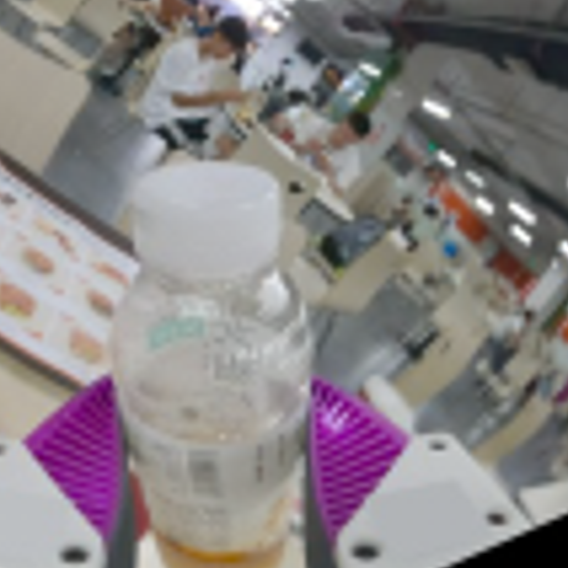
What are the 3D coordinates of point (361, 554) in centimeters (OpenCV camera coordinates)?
(1.6, 5.1, 7.5)

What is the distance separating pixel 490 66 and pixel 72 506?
681.9 cm

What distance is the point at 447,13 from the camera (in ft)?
17.884

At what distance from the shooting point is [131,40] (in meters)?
3.985

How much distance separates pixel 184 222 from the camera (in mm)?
91

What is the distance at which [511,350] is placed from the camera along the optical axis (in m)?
5.162

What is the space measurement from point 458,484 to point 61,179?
2.599 meters

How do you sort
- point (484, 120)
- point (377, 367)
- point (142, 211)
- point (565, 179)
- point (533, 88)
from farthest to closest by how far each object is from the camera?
point (484, 120)
point (565, 179)
point (533, 88)
point (377, 367)
point (142, 211)

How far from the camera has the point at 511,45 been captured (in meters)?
4.216

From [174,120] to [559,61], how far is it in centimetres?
373.4

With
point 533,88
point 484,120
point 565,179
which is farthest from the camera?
point 484,120

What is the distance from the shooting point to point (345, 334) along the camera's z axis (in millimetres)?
3834

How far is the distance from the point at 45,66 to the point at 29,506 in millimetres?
763

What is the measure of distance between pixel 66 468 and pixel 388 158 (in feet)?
25.557

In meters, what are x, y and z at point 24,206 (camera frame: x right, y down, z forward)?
(-0.325, -0.089, 0.519)

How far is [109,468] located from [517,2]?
18.577ft

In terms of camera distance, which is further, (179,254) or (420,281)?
(420,281)

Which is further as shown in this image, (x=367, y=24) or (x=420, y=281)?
(x=367, y=24)

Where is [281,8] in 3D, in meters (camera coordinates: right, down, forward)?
(0.080, -4.762, 7.179)

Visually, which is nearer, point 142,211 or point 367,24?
point 142,211

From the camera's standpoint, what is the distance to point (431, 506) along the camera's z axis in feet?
0.277

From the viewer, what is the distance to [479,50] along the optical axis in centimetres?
486.6

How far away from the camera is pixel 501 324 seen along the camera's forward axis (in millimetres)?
5311
